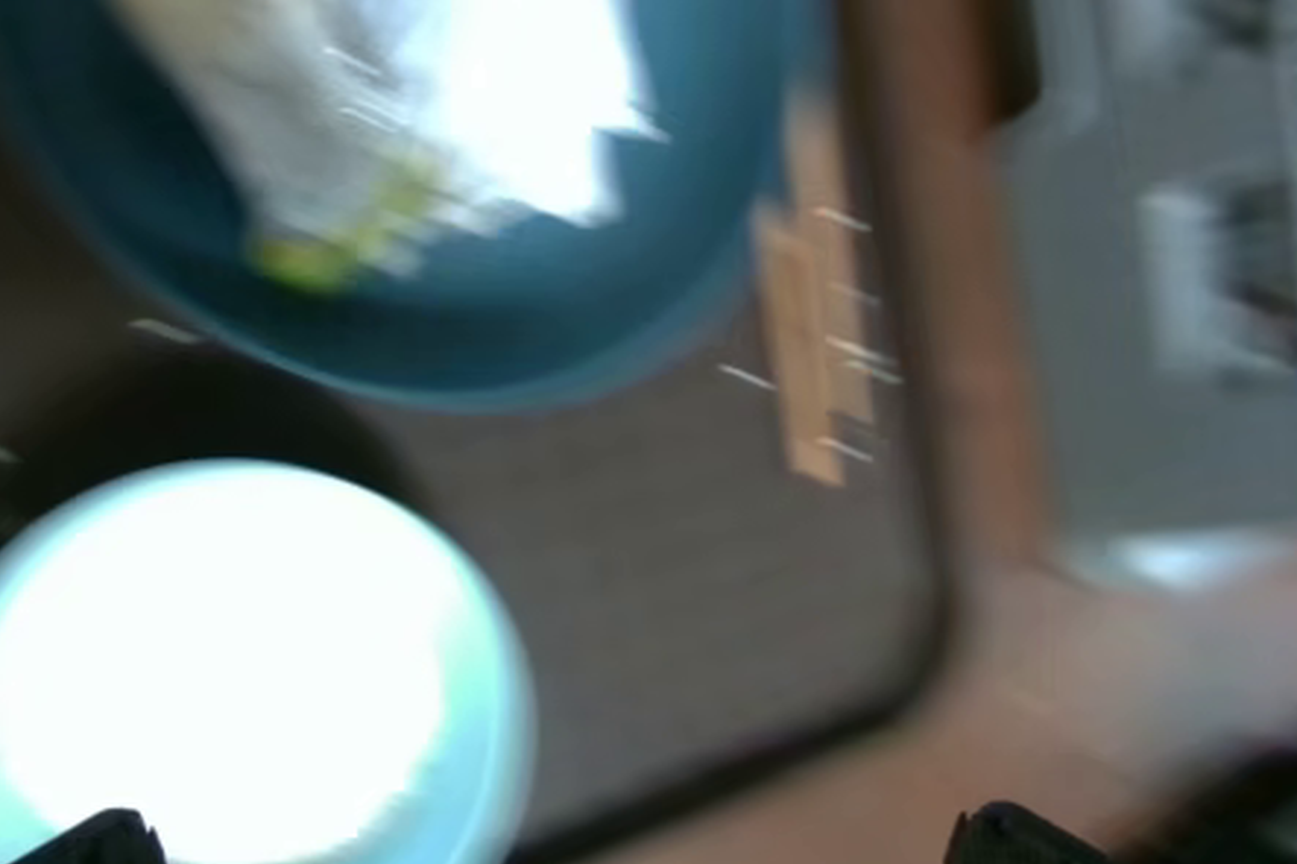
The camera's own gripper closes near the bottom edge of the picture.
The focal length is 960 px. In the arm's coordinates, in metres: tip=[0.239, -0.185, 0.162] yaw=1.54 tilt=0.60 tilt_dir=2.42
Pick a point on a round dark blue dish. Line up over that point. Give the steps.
Round dark blue dish: at (548, 311)
Going straight down, the gripper lands at: (297, 649)
Error right in the picture ≈ 0.061 m
Error up in the picture ≈ 0.088 m
Picture right, in the arm's axes = (cos(yaw), sin(yaw)) = (cos(1.54), sin(1.54)) = (0.031, 1.000)
Picture up, in the arm's axes = (-sin(yaw), cos(yaw)) = (-1.000, 0.031)
Move = error right × picture right + error up × picture up = 0.061 × (0.031, 1.000) + 0.088 × (-1.000, 0.031) = (-0.086, 0.064) m
Goal = tip + move = (0.239, -0.185) + (-0.086, 0.064) = (0.153, -0.121) m
Distance to move = √((-0.086)² + 0.064²) = 0.107 m
Lined up to begin with (within 0.02 m)? 0.107 ≥ 0.02, so no
